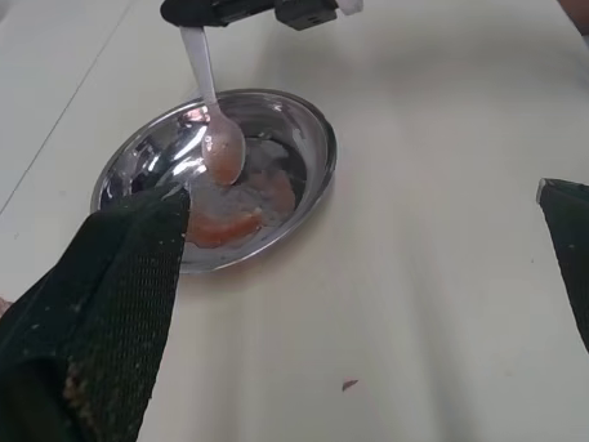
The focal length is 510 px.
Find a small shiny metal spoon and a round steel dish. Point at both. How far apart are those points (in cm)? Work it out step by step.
Small shiny metal spoon: pixel (224, 143), depth ≈ 31.6 cm
Round steel dish: pixel (161, 155), depth ≈ 31.5 cm
Offset across the image ≈ 4.0 cm
Depth offset = 31.6 − 31.5 = 0.1 cm
Distance = √(offset across the image² + depth offset²) = √(4.0² + 0.1²) = 4.0 cm
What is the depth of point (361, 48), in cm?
38.0
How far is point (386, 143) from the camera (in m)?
0.300
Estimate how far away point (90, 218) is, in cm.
7.8
